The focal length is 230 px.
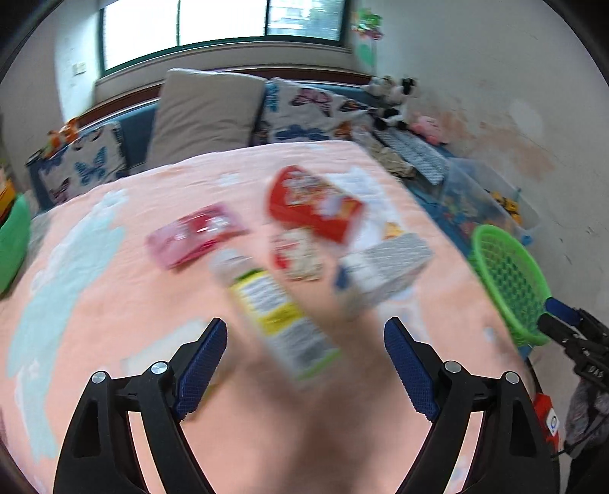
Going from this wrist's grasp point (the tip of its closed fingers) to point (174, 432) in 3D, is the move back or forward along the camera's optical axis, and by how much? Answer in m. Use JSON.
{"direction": "back", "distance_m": 0.088}

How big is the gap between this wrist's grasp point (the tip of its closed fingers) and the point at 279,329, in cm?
4.9

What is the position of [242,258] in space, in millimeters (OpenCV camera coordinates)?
(-59, 0, 220)

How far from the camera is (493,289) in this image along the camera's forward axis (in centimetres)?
25.7

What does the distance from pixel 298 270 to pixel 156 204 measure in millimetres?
289

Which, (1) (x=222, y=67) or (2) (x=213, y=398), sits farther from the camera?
(1) (x=222, y=67)

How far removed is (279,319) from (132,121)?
1239 mm

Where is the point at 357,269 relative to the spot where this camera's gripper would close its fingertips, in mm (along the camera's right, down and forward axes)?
(47, -25, 72)

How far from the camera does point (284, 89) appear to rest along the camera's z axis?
90.8cm

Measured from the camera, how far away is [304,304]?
246 mm

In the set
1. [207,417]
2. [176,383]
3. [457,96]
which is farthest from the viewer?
[457,96]

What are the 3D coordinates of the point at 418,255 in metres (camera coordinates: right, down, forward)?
(0.118, -0.004, 0.221)

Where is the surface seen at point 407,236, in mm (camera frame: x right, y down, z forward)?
(112, -24, 236)

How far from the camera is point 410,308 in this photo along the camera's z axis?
0.253 m

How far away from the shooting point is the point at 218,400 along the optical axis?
17.3 cm

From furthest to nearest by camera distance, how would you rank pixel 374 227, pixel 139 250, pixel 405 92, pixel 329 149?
pixel 405 92, pixel 329 149, pixel 374 227, pixel 139 250

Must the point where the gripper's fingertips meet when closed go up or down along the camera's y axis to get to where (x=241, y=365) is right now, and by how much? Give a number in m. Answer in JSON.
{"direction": "down", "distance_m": 0.065}

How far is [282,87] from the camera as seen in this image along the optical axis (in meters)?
0.905

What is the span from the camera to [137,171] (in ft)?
3.027

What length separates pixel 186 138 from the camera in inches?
32.82

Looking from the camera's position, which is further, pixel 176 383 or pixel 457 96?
pixel 457 96

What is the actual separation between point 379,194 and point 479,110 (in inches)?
37.75

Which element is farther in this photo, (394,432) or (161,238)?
(161,238)

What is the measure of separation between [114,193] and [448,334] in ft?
2.048

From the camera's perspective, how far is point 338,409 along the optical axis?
0.582ft

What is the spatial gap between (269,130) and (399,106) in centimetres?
73.4

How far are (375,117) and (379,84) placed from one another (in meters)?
0.230
